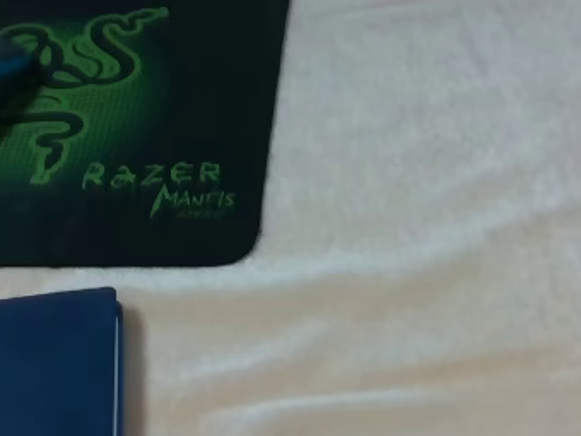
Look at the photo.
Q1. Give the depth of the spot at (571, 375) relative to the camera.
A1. That's 42.9 centimetres.

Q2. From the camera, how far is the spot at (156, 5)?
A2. I'd say 65.1 centimetres.

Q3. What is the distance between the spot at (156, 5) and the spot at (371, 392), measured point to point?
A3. Straight line: 32.3 centimetres.

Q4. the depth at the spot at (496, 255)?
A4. Around 48.0 centimetres.

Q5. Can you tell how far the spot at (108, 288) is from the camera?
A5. About 46.3 centimetres from the camera.

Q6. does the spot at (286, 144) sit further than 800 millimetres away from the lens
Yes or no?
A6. No

